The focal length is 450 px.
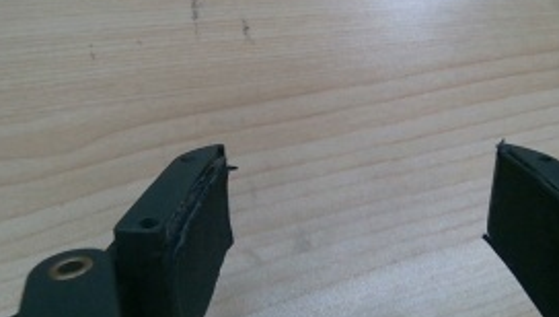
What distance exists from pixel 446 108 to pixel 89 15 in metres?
0.157

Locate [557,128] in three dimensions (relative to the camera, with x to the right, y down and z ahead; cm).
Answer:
(11.7, -1.2, 17.7)

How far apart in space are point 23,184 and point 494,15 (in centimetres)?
21.6

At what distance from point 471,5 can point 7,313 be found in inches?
8.97

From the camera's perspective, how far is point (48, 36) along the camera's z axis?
0.190m

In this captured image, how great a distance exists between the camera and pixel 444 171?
0.164 m

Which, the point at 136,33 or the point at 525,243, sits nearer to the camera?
the point at 525,243

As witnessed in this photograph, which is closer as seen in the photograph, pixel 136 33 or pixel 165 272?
pixel 165 272

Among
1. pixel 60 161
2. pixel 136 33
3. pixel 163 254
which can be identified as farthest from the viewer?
pixel 136 33

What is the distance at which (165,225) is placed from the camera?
2.79 inches

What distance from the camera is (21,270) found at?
0.139m

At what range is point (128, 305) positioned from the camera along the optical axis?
7.2 cm

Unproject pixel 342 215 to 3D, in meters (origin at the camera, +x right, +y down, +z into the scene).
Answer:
(0.022, 0.019, 0.153)

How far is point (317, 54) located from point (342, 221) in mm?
78

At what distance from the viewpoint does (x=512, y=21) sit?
212 millimetres

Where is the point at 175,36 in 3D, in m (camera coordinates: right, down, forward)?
(-0.044, -0.052, 0.194)

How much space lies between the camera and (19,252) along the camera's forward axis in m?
0.142

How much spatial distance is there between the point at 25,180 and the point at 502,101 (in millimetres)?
185

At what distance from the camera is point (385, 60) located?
193 millimetres

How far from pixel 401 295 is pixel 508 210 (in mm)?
59

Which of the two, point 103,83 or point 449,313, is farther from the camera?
point 103,83

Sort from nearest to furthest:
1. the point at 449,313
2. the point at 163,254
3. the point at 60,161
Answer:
the point at 163,254, the point at 449,313, the point at 60,161

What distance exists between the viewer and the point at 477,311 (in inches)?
5.39
